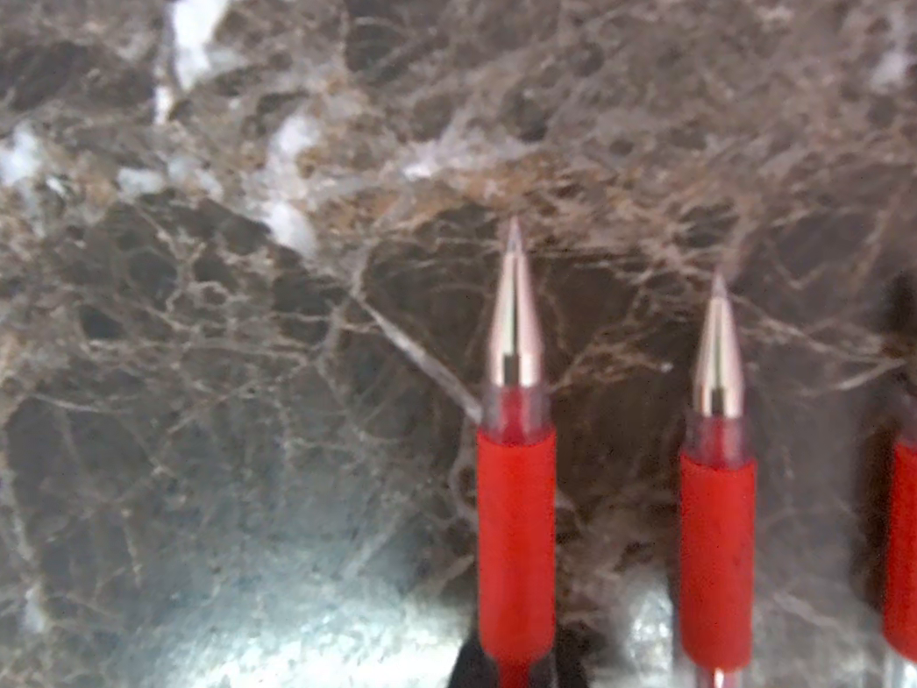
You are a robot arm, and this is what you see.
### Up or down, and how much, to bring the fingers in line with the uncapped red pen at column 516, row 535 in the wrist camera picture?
0.9 inches up

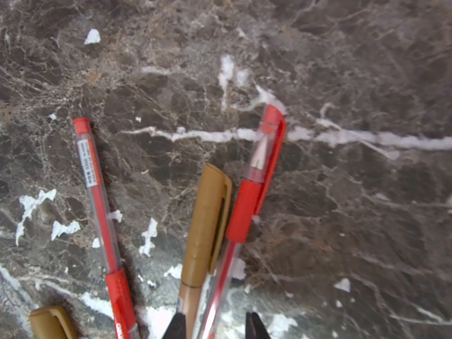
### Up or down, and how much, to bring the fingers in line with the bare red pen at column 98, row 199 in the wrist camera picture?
0.6 inches up

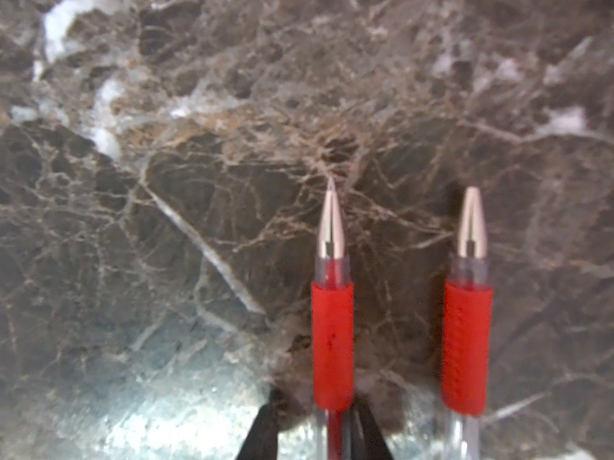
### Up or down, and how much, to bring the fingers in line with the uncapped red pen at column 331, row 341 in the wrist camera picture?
0.7 inches up

